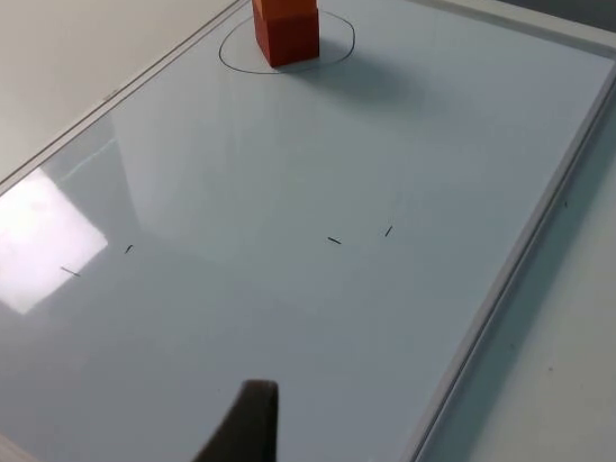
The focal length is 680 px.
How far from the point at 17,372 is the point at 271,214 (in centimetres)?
20.6

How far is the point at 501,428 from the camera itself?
403 mm

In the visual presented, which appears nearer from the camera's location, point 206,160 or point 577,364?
point 577,364

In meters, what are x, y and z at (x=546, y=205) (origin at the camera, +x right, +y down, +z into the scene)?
(0.181, -0.019, 0.522)

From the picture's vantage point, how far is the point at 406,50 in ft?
2.191

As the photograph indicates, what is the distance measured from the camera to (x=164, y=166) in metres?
0.560

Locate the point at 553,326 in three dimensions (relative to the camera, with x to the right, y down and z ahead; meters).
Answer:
(0.161, 0.063, 0.452)

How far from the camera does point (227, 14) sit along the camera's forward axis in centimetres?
72.2

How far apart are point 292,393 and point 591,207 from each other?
0.907 feet

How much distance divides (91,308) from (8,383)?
69 mm

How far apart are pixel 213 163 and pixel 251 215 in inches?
2.73

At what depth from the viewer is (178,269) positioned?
0.486 m

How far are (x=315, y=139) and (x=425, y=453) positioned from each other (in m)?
0.284

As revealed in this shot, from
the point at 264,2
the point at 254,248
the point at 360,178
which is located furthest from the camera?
the point at 264,2

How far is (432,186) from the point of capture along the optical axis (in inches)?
21.20

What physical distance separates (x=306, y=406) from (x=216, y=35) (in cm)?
42.4

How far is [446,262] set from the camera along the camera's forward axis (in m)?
0.486

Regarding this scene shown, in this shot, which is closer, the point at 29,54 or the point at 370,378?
the point at 370,378

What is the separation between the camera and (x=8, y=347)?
445 mm

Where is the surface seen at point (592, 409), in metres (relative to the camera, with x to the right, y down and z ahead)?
(0.170, 0.107, 0.411)

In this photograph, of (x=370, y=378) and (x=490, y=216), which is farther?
(x=490, y=216)

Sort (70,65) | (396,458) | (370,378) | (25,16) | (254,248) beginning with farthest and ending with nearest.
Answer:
(25,16) > (70,65) > (254,248) > (370,378) > (396,458)

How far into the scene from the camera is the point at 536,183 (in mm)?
539
